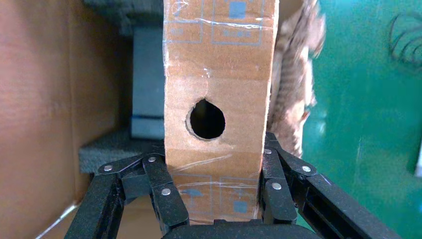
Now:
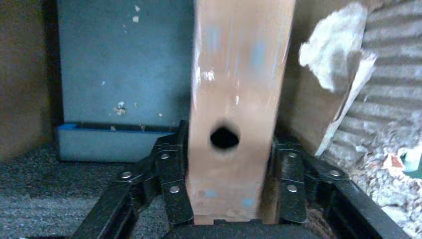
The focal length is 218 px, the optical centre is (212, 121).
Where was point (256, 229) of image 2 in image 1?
on the gripper
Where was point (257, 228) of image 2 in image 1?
on the gripper
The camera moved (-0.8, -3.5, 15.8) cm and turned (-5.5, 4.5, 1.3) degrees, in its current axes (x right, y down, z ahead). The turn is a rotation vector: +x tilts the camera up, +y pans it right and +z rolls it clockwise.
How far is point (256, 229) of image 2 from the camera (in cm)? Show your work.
Same point in image 1: it moves with the camera, so can't triangulate
Depth by eye ≈ 6.9 cm
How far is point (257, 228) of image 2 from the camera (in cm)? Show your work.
Same point in image 1: it moves with the camera, so can't triangulate
Depth by eye ≈ 6.9 cm
